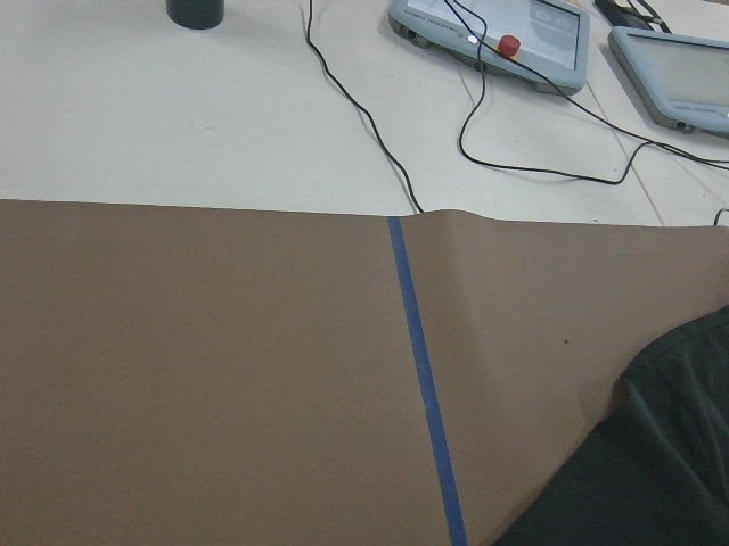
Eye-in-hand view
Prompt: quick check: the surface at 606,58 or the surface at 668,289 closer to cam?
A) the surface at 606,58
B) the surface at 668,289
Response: B

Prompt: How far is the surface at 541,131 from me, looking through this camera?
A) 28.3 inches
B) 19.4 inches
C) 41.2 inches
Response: A

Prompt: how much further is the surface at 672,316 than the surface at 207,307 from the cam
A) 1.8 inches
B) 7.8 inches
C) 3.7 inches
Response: C

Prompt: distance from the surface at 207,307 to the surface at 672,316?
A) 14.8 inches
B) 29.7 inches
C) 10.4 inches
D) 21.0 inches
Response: A

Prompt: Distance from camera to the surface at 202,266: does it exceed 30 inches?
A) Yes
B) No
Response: B

